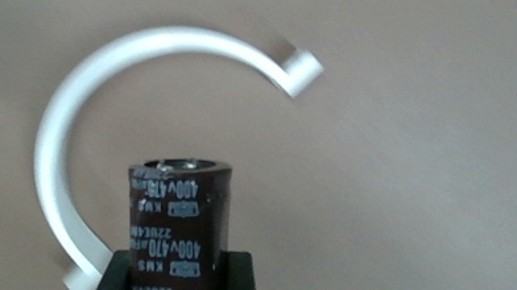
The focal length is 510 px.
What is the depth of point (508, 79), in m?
0.32
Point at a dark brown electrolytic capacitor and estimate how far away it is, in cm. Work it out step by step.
Location: (178, 270)
Opposite edges: (131, 278), (224, 278)
Span in pixels = 224 - 131 = 93 px
Physical span ≈ 2.6 cm
Depth = focal length · physical span / span in pixels = 510 · 2.6 / 93 = 14.3 cm
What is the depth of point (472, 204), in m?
0.34
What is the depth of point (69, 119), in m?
0.30
